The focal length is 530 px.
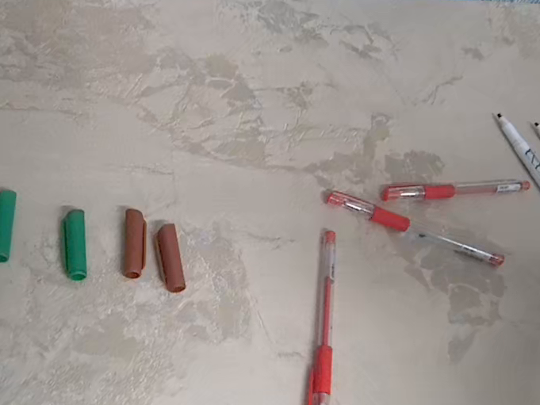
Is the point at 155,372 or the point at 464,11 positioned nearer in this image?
the point at 155,372

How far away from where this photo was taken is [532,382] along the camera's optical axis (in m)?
0.40

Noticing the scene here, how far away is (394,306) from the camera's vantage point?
386mm

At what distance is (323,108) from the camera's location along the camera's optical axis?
467 millimetres

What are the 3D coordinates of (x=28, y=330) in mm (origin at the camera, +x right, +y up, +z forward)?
(-138, -67, 278)

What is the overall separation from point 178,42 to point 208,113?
0.227 feet

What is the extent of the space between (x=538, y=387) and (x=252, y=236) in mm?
228

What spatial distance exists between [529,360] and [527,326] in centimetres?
2.6

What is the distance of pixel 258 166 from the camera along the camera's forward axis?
407mm

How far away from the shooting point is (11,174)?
326 mm

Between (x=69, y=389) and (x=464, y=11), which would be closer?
(x=69, y=389)

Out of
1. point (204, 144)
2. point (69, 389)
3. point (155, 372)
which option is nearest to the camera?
point (69, 389)

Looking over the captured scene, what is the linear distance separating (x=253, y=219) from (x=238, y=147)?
58mm

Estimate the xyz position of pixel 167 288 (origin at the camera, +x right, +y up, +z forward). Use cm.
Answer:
(-6.6, -5.0, 32.4)

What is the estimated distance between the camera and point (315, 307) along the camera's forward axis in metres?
0.36

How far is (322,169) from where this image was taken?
43.0 centimetres

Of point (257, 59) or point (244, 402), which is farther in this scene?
point (257, 59)

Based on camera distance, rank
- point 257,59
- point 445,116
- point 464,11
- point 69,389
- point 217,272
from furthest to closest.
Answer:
point 464,11, point 445,116, point 257,59, point 217,272, point 69,389

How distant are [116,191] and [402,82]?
292mm

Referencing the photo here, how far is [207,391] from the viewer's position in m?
0.30

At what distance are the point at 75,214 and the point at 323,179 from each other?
19.1 cm

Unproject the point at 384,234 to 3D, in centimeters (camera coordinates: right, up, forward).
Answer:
(8.1, -2.5, 41.8)

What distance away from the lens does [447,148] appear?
19.55 inches
